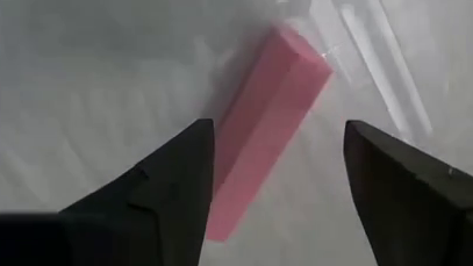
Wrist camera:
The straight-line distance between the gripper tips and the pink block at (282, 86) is 2.0 cm.
